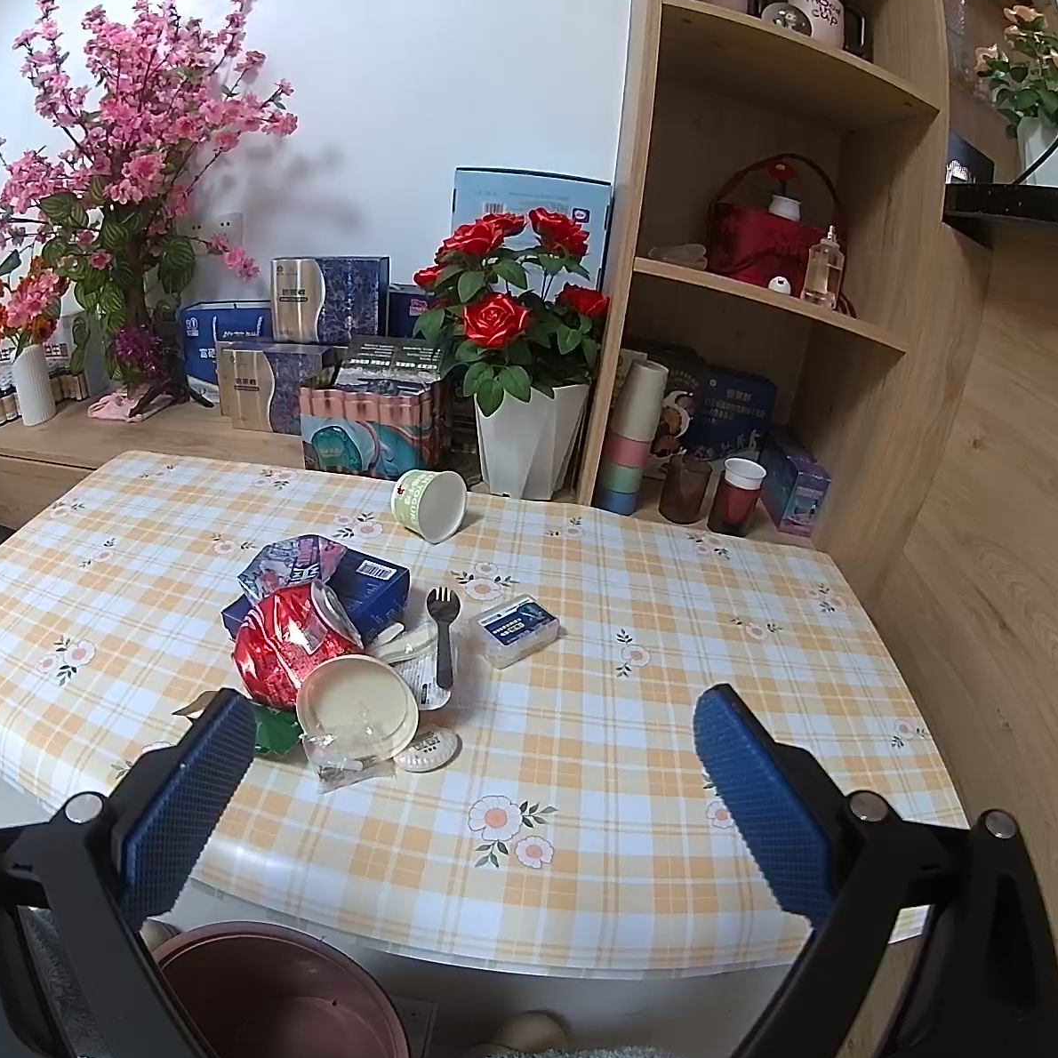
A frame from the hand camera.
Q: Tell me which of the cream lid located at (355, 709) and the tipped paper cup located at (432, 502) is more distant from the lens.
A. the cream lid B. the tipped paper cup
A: B.
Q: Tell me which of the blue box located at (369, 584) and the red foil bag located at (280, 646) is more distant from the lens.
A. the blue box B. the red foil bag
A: A.
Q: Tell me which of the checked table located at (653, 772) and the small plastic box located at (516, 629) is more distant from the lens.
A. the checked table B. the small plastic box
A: B.
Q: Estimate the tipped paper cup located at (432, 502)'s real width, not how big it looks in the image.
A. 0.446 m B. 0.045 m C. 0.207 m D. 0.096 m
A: D.
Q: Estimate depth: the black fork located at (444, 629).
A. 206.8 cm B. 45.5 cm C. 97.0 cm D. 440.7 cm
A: B.
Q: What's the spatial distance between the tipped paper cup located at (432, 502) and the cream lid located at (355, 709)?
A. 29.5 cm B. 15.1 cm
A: A.
